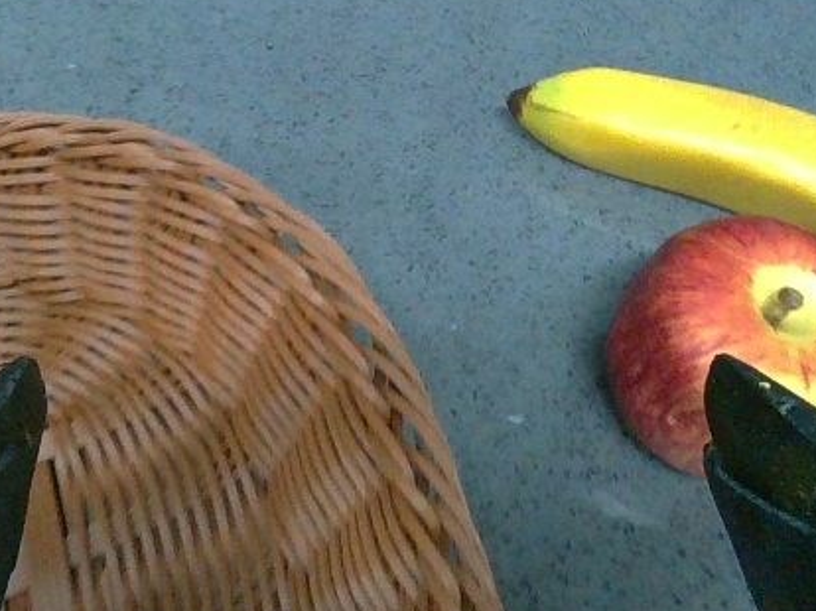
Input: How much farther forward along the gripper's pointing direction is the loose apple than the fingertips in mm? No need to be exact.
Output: About 76 millimeters along the axis.
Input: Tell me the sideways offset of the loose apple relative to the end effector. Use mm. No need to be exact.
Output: It comes to 109 millimeters to the right.
